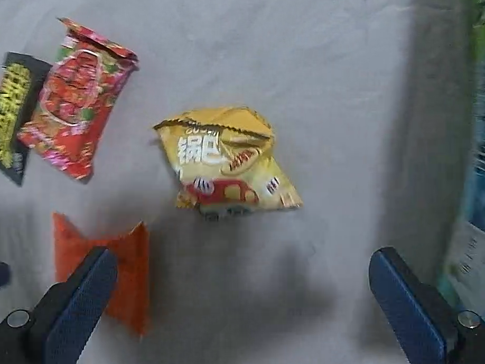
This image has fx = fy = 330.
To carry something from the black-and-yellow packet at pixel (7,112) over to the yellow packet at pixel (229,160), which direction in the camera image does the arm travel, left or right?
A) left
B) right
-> B) right
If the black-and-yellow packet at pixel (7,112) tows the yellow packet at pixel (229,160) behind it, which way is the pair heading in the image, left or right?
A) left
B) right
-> A) left
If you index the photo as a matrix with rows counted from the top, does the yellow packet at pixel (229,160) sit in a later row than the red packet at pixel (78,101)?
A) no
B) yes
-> B) yes
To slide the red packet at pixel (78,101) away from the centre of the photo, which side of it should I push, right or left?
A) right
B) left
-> A) right
